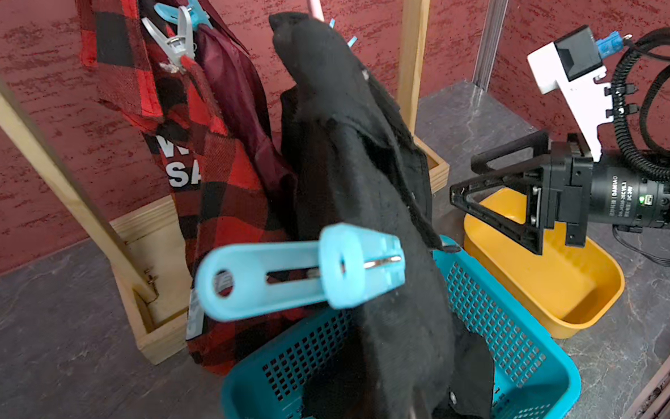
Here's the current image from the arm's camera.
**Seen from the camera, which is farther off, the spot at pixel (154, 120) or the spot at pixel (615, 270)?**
spot at pixel (615, 270)

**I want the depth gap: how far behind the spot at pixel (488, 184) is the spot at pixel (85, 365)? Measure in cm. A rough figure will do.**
32

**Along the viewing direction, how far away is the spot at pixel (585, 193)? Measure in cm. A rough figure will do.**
25

